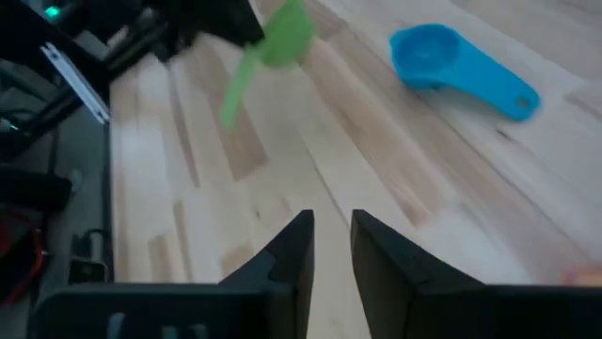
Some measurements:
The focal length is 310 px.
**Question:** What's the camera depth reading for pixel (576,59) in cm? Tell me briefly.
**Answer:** 24.9 cm from the camera.

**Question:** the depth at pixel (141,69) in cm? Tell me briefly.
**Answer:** Roughly 57.2 cm from the viewpoint.

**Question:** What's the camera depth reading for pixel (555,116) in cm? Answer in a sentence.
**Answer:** The depth is 23.6 cm.

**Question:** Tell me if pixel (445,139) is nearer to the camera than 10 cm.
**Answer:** nope

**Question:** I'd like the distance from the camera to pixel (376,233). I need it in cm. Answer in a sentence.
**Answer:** I'd say 8.4 cm.

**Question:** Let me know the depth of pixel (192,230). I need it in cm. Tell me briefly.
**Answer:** About 34.0 cm from the camera.

